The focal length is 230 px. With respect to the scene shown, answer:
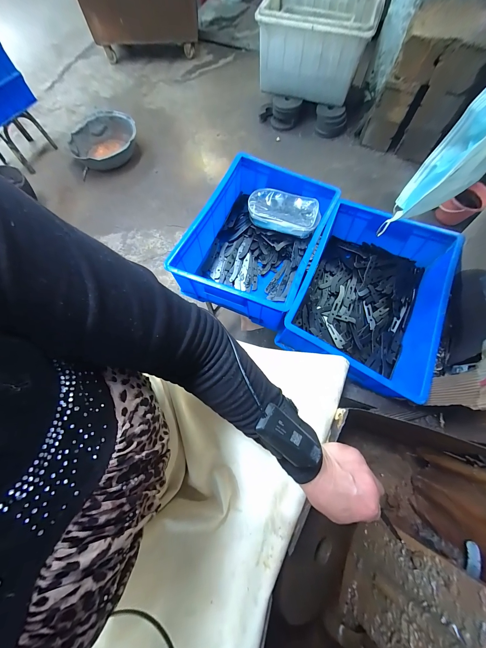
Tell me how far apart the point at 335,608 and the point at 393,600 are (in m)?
0.106

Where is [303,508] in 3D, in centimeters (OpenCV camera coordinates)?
(8.3, 25.1, 31.7)

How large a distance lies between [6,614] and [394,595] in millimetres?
474

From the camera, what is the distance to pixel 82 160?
5.323 feet

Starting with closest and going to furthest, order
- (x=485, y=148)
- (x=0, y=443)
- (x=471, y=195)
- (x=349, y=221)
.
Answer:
(x=0, y=443) → (x=485, y=148) → (x=349, y=221) → (x=471, y=195)

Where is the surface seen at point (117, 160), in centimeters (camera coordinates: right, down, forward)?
(-87.3, -113.2, 162.0)

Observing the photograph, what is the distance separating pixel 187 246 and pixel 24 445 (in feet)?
1.636

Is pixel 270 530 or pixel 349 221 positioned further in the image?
pixel 349 221

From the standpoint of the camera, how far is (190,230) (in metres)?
0.550

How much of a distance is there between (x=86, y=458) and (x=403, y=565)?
0.483 m

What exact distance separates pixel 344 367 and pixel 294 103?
215.0cm

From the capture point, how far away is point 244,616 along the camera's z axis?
292 millimetres

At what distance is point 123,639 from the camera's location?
11.14 inches

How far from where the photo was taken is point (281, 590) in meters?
0.334

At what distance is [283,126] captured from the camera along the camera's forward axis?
5.752 feet

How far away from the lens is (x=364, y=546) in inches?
15.87

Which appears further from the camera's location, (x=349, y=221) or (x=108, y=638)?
(x=349, y=221)

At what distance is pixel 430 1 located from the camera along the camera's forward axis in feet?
4.467

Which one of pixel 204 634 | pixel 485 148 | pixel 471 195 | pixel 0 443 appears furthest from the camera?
pixel 471 195

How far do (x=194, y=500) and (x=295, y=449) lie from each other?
0.267 metres

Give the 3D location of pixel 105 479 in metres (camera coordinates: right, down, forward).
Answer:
(-0.096, 0.109, 0.163)

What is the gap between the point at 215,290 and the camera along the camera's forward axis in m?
0.521

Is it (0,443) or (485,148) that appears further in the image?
(485,148)
